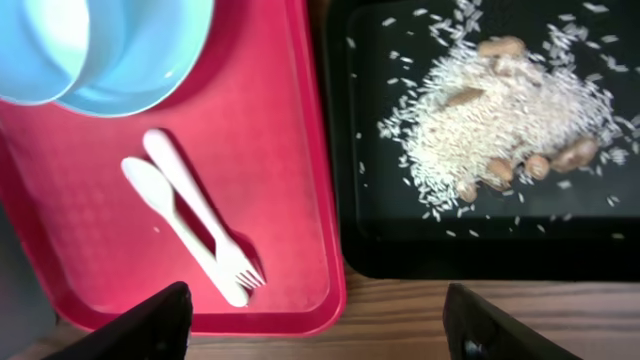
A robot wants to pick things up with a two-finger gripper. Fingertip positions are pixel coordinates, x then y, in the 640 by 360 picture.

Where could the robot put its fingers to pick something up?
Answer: [[166, 241], [237, 208]]

